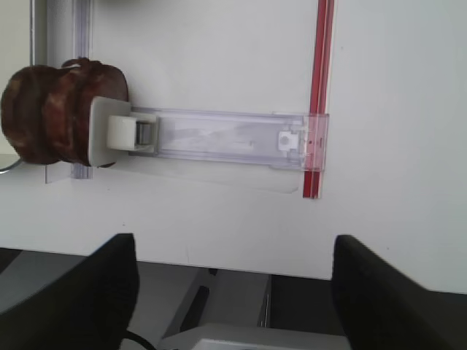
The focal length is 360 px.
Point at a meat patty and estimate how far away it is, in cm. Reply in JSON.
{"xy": [25, 94], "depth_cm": 19.1}
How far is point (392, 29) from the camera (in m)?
0.226
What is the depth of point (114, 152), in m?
0.217
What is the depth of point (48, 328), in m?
0.067
